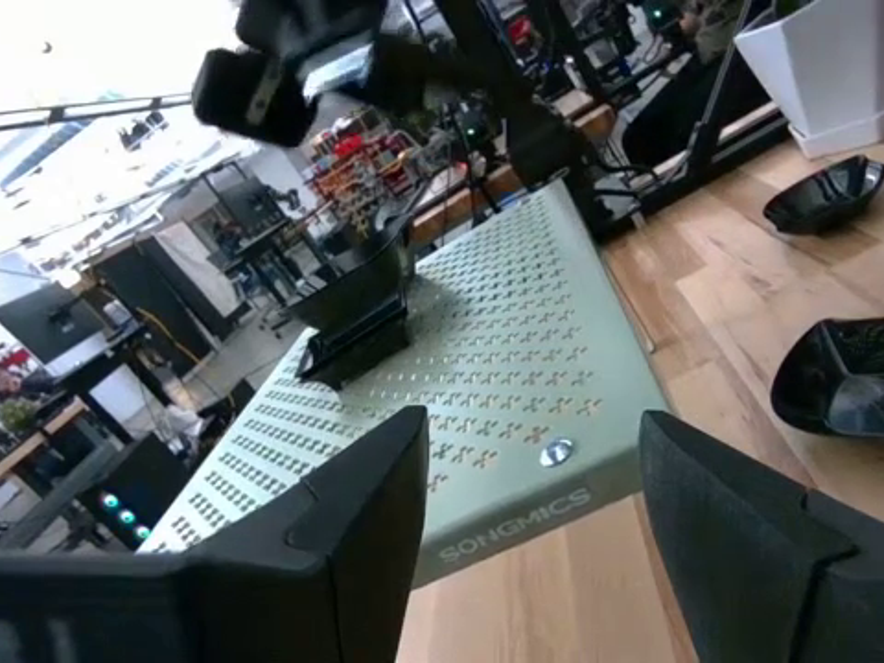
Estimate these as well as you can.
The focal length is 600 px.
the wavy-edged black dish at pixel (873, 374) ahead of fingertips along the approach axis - 17.9 cm.
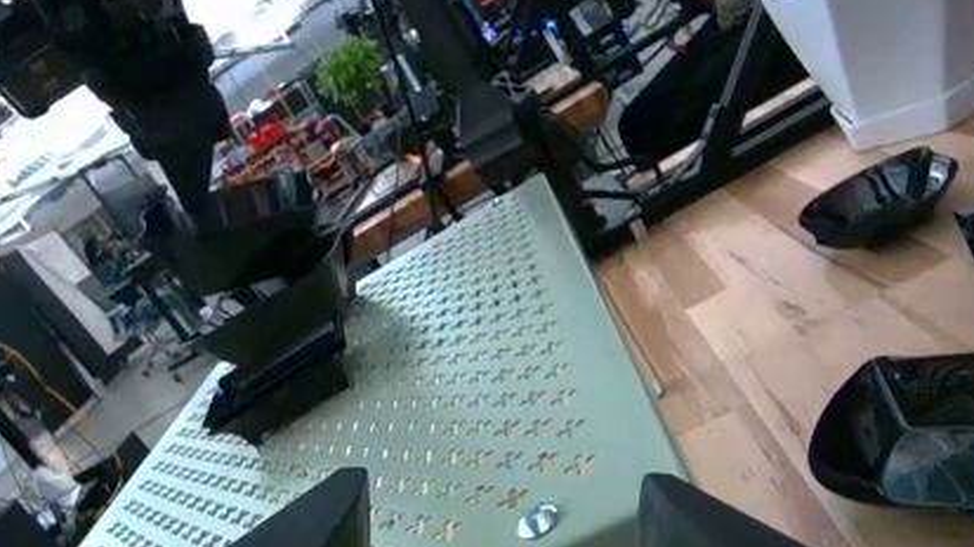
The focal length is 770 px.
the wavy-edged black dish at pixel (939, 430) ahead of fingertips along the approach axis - 17.8 cm.
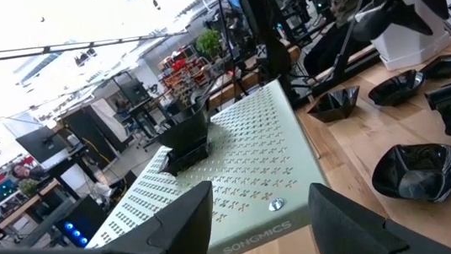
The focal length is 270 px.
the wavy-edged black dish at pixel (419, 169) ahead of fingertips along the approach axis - 17.9 cm.
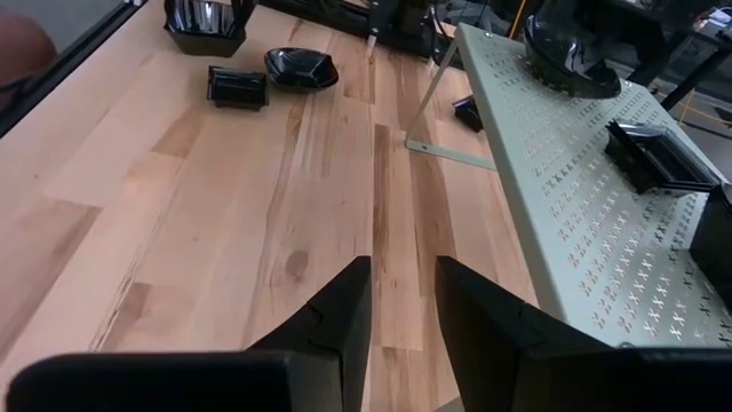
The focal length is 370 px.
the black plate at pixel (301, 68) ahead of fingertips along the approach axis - 38.2 cm.
